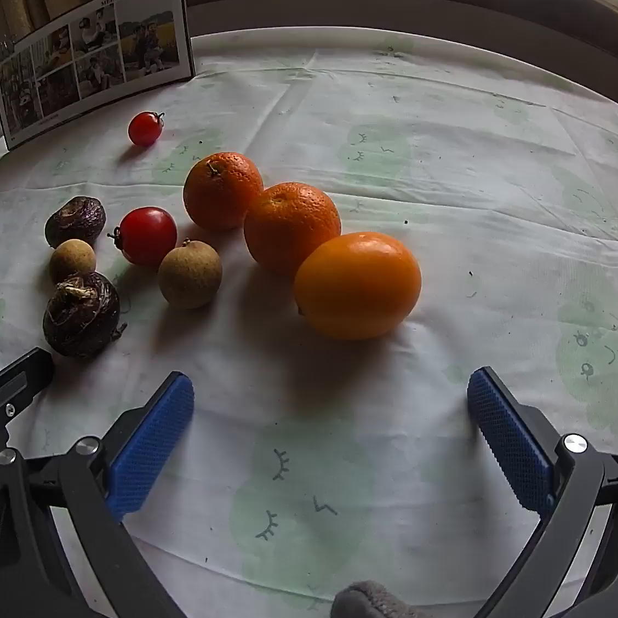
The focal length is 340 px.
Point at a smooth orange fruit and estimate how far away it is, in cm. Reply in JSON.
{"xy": [359, 285], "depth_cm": 10.3}
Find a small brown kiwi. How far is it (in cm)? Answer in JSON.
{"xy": [73, 258], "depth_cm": 12.8}
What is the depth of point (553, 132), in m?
0.23
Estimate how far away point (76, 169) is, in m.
0.21
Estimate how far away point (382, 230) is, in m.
0.16
